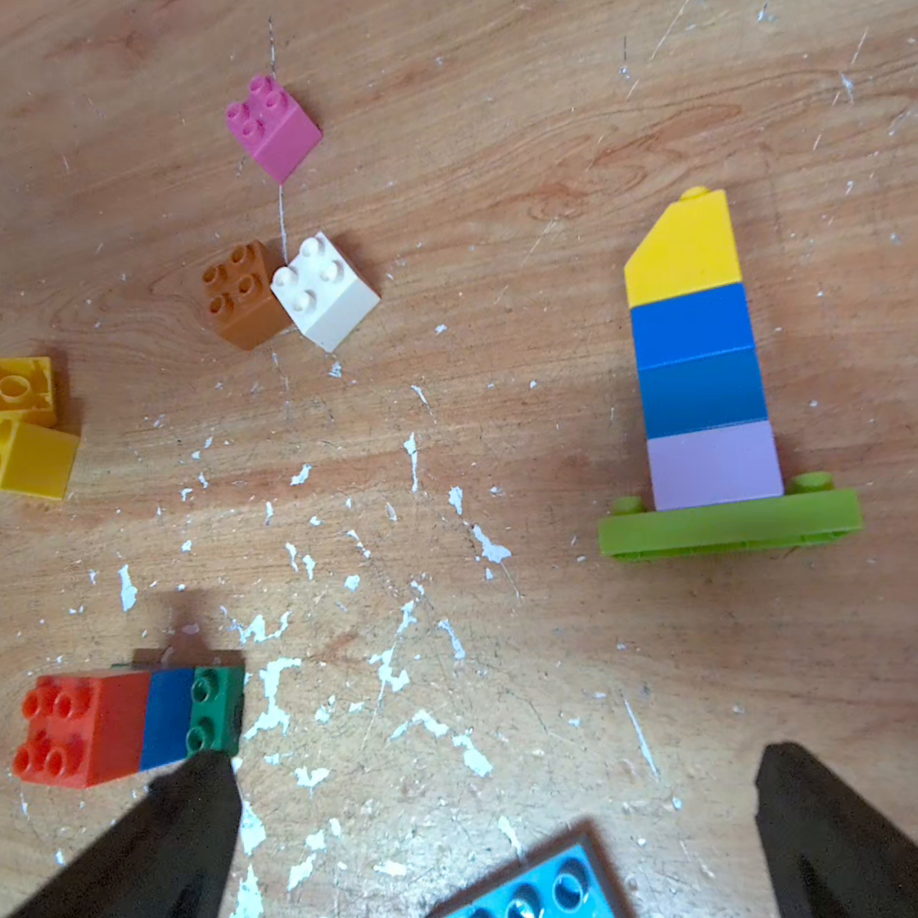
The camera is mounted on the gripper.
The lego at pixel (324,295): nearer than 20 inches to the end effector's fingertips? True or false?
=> true
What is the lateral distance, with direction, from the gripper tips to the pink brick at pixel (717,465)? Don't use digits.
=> right by two inches
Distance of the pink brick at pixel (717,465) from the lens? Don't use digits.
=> six inches
